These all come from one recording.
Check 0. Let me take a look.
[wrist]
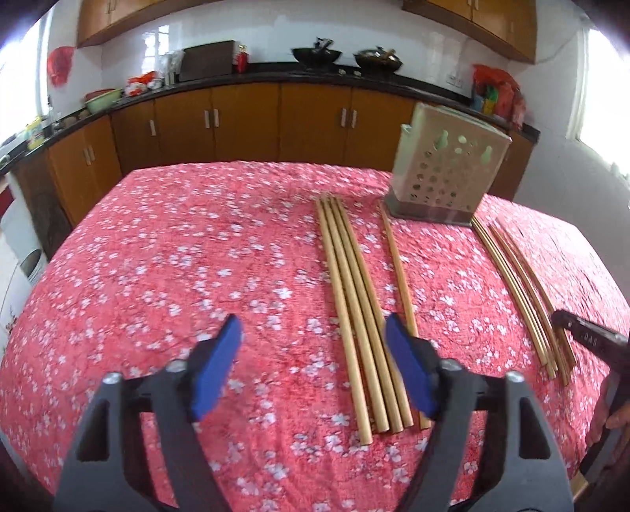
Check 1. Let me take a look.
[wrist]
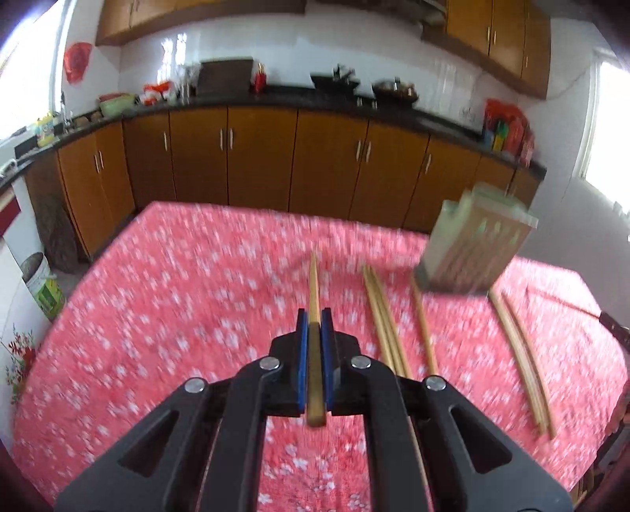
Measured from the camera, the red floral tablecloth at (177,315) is 9 inches away.
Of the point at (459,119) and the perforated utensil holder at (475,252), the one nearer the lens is the perforated utensil holder at (475,252).
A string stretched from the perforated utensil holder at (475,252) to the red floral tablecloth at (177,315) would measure 14 inches.
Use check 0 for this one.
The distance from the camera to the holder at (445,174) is 10 inches.
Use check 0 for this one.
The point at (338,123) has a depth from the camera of 47 inches.
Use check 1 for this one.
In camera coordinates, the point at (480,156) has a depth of 47 inches.
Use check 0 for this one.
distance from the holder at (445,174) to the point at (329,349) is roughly 9 inches
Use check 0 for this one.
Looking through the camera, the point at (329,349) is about 6 inches away.
